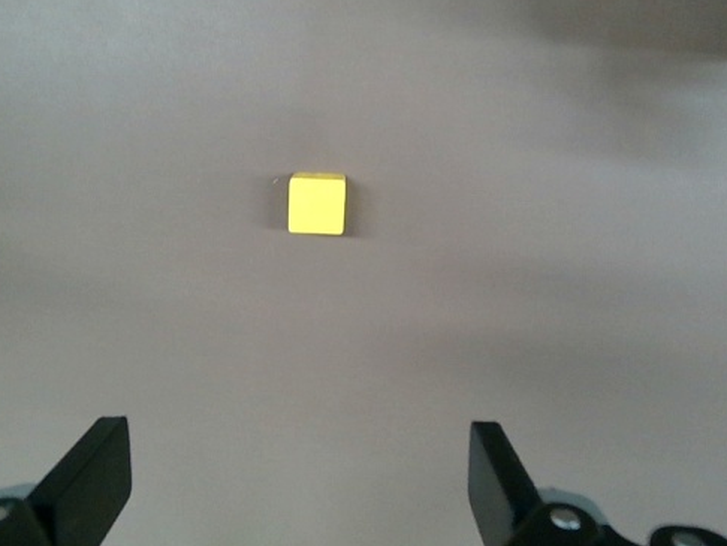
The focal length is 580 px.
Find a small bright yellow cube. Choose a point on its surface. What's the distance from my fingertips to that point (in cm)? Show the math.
Where the fingertips would meet: pixel (305, 435), depth ≈ 16.4 cm
Small bright yellow cube: pixel (317, 193), depth ≈ 51.6 cm
Ahead = object depth − fingertip depth = 51.6 − 16.4 = 35.2 cm
Right of the fingertips ≈ -1.2 cm
Down from the fingertips ≈ -8.8 cm
Distance = √(ahead² + right² + down²) = √(35.2² + (-1.2)² + (-8.8)²) = 36.3 cm
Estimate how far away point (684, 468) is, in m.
0.62
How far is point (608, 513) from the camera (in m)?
0.63
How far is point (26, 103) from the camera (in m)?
0.56
